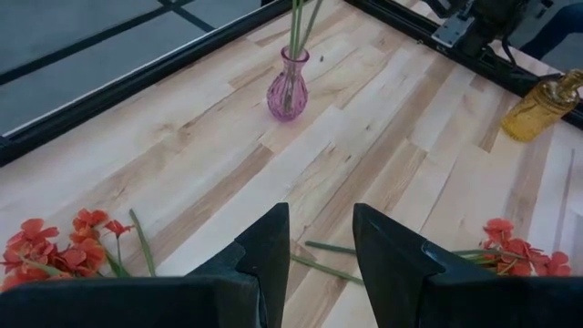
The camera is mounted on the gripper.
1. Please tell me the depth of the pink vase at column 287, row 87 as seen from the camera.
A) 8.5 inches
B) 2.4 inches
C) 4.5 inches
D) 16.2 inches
D
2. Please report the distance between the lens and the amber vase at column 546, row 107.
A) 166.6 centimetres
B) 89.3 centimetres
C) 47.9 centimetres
C
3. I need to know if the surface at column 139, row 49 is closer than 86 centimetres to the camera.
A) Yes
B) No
B
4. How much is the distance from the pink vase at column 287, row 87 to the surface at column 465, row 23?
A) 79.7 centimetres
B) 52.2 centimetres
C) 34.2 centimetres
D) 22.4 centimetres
B
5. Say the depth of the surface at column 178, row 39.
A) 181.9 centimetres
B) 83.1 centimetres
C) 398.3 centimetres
A
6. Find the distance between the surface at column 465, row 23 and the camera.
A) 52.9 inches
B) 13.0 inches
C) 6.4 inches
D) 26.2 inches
D
